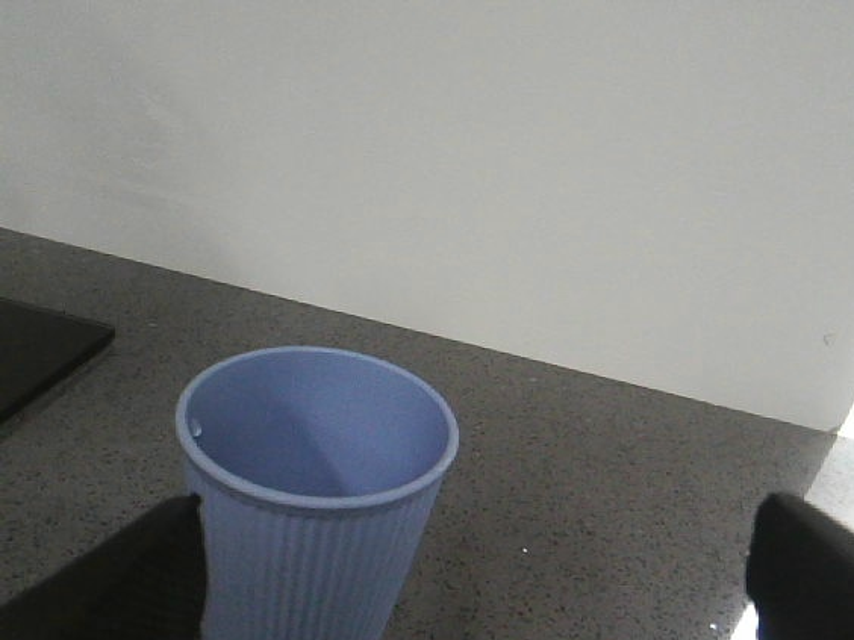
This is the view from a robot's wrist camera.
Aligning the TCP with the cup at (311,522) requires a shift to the left.
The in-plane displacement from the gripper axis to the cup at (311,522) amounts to 0.047 m left and 0.041 m down.
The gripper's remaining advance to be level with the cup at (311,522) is 0.070 m.
